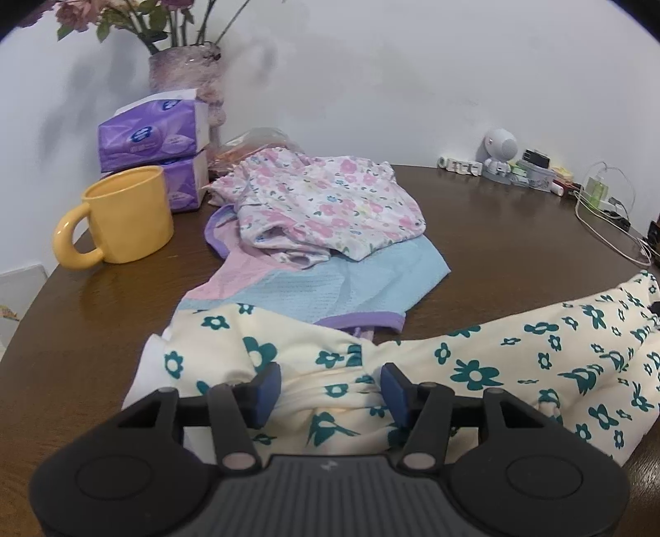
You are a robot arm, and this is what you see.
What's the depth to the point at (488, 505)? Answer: about 0.044 m
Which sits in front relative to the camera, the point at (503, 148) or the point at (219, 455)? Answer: the point at (219, 455)
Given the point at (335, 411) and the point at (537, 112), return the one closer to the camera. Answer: the point at (335, 411)
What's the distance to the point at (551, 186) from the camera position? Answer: about 0.656 m
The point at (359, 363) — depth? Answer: about 0.160 m
